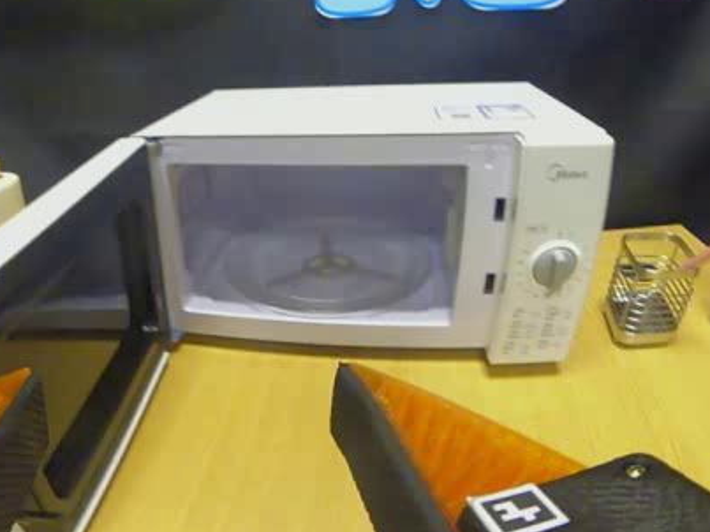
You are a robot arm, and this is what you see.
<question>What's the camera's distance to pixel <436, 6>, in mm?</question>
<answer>Pixel <436, 6> appears at a camera distance of 695 millimeters.</answer>
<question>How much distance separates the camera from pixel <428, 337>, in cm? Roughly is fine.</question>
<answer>Looking through the camera, pixel <428, 337> is about 50 centimeters away.</answer>
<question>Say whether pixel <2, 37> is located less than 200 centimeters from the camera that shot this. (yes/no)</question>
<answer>Yes.</answer>
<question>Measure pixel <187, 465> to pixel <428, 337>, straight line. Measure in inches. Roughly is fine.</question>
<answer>The 3D distance between pixel <187, 465> and pixel <428, 337> comes to 9 inches.</answer>
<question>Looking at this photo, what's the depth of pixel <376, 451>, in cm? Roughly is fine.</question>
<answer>The z-distance from the camera to pixel <376, 451> is 12 centimeters.</answer>
